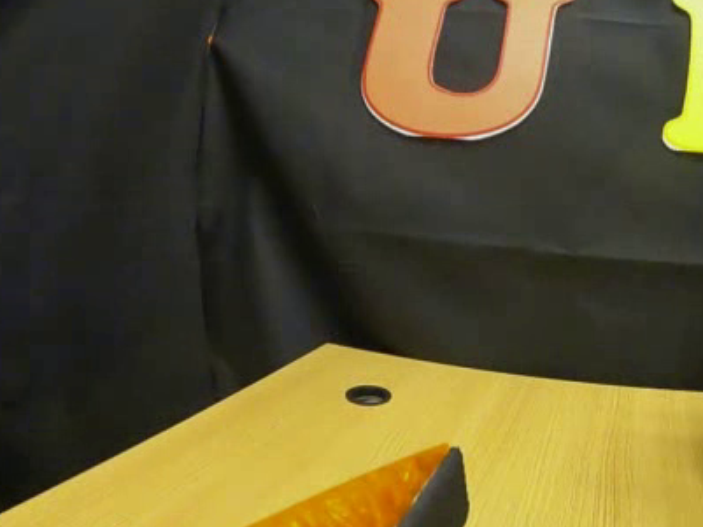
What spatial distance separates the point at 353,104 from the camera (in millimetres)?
784

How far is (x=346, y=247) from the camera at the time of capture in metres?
0.81

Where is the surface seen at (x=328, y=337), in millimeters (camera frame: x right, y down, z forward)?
(-39, 124, 861)

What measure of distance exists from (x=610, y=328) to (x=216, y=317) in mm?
613

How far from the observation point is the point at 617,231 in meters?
0.67

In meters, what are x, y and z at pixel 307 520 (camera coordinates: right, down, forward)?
(-0.016, 0.064, 0.116)

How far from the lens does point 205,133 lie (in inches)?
33.45

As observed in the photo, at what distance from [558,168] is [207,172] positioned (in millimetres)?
530

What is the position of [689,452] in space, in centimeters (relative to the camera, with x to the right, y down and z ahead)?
(30.8, 22.1, 44.5)

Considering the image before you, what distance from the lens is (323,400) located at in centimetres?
63.9

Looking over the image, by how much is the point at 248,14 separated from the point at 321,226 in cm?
40.5

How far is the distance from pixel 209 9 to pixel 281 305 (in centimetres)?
52.9

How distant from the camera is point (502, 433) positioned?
1.759ft

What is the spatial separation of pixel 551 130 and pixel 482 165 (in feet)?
0.35

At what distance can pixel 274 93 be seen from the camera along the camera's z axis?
0.82m

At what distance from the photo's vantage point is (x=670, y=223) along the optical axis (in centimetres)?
63.8

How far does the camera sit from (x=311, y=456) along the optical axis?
50.0 centimetres

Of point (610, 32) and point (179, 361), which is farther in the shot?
point (179, 361)

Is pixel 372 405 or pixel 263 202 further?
pixel 263 202

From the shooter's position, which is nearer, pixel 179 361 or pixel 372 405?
pixel 372 405

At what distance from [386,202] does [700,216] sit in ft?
1.41
